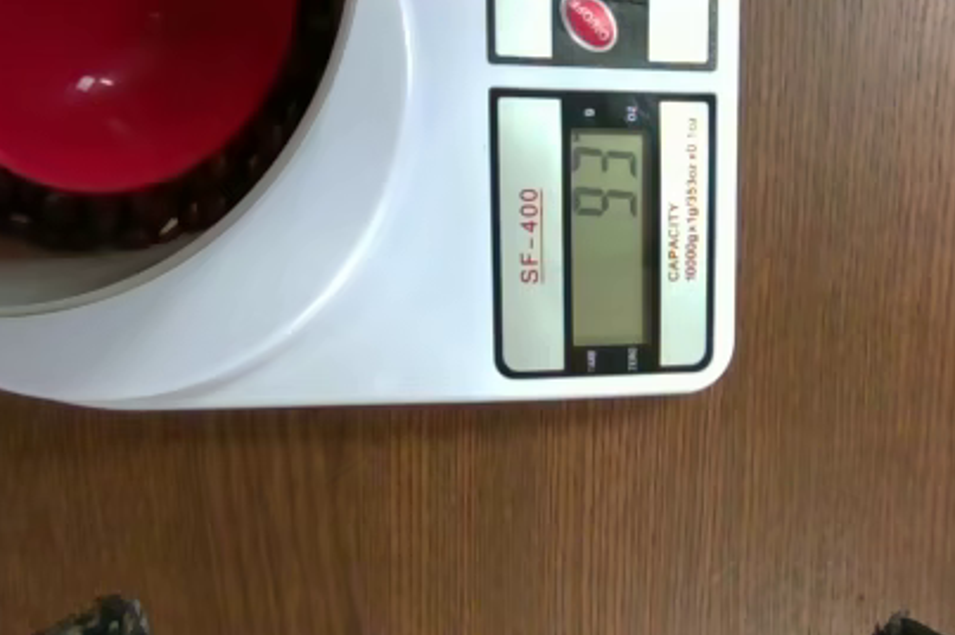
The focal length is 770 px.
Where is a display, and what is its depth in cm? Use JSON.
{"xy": [610, 311], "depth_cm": 19.2}
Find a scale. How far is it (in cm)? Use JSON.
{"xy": [475, 254], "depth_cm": 18.4}
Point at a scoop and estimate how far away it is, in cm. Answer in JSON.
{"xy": [110, 15], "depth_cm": 12.2}
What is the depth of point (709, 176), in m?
0.19
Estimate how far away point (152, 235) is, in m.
0.15
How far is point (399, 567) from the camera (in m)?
0.22
